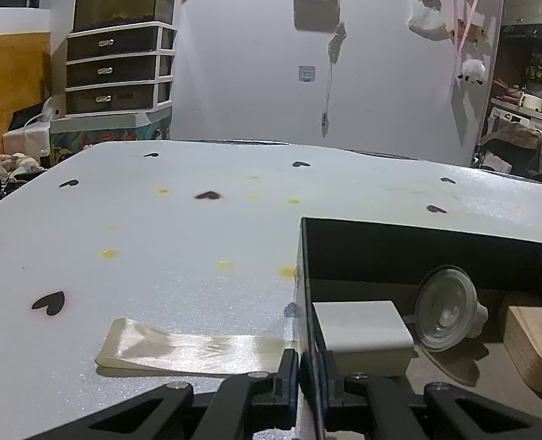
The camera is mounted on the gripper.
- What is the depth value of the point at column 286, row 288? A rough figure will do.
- I'd say 11 inches.
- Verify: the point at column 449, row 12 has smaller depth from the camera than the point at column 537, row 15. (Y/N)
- Y
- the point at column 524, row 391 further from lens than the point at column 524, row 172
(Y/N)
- N
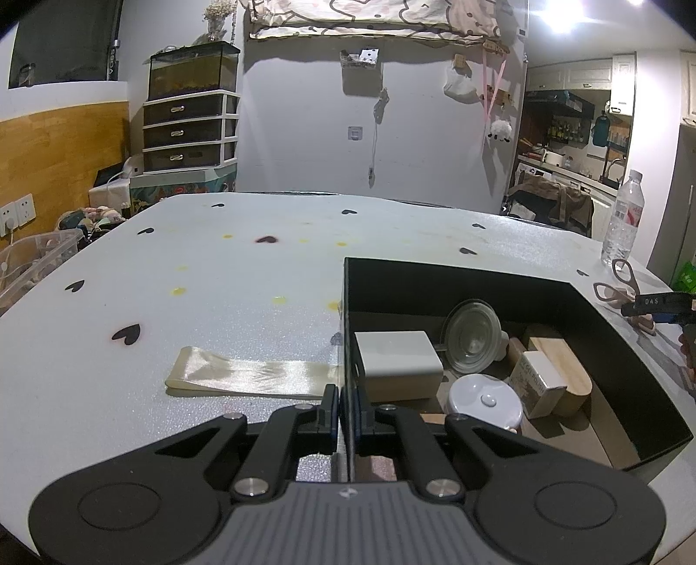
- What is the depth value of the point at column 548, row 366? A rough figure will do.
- I'd say 8 inches.
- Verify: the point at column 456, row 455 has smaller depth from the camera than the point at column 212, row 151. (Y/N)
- Y
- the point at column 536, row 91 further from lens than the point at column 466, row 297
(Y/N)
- Y
